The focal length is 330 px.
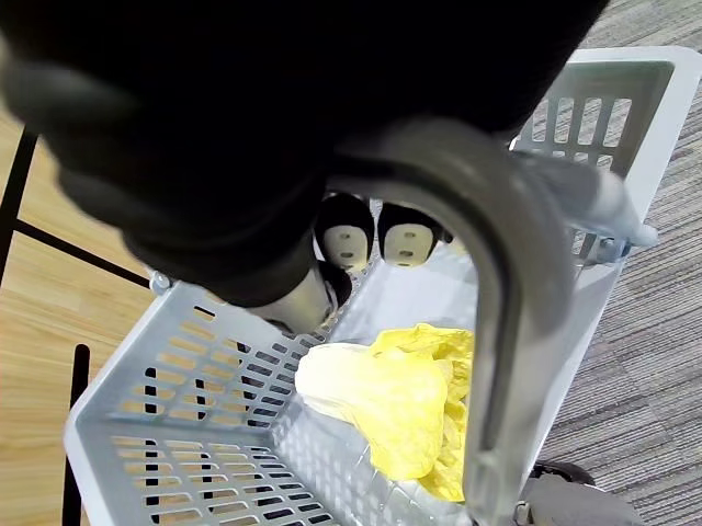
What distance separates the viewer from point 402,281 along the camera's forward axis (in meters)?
0.337

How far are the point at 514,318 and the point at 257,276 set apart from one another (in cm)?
5.2

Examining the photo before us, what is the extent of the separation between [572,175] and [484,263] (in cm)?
4.9

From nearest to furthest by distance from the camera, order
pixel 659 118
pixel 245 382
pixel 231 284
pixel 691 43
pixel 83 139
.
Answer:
pixel 83 139 < pixel 231 284 < pixel 659 118 < pixel 245 382 < pixel 691 43

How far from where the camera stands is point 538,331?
0.061 m

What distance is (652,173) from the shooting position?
0.137 metres

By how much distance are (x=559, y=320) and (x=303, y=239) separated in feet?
0.172

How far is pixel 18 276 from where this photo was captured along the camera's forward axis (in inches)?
13.18

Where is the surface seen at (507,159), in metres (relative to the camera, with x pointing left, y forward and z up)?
(-0.025, 0.052, 0.018)

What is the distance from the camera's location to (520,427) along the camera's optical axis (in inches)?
3.03

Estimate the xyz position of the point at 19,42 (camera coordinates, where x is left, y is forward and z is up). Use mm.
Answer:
(35, 35, 25)

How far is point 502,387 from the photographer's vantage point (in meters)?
0.070

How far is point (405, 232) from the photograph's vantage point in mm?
96

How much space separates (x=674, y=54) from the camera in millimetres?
153

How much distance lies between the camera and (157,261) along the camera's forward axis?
6.5cm

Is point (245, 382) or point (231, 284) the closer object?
point (231, 284)

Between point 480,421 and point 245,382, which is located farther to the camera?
point 245,382

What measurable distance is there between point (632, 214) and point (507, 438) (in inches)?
3.71

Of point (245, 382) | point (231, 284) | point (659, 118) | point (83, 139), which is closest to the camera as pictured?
point (83, 139)

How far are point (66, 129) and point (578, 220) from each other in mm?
121

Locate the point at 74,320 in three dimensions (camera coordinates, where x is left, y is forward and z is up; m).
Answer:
(0.306, 0.375, -0.051)

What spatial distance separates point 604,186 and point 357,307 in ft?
0.867

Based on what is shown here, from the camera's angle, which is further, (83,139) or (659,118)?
(659,118)
